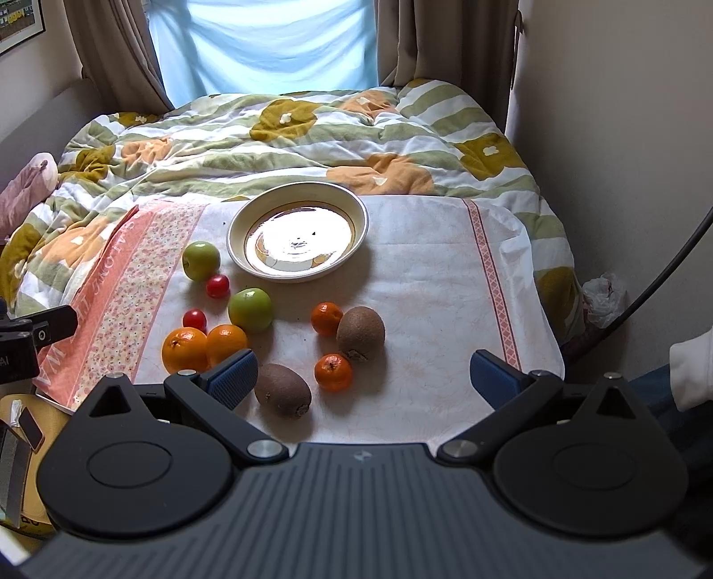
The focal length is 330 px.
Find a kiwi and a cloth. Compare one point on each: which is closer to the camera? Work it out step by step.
Kiwi: at (360, 332), depth ≈ 33.2 cm
Cloth: at (461, 43), depth ≈ 107.1 cm
Compare the depths: 33.2 < 107.1
Closer to the camera: kiwi
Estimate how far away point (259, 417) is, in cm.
31.0
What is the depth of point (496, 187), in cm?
79.4
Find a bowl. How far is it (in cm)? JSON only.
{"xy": [301, 230], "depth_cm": 47.7}
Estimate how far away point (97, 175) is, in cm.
91.2
